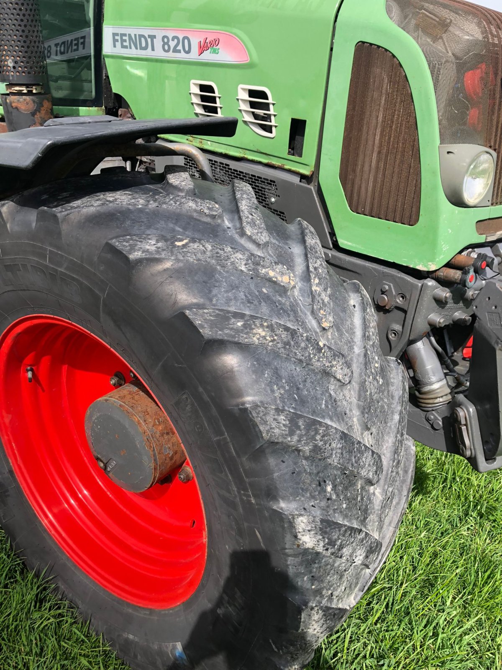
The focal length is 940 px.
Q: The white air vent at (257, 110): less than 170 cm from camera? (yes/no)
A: No
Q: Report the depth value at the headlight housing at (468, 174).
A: 263 cm or so.
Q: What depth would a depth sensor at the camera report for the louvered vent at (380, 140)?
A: Around 270 cm.
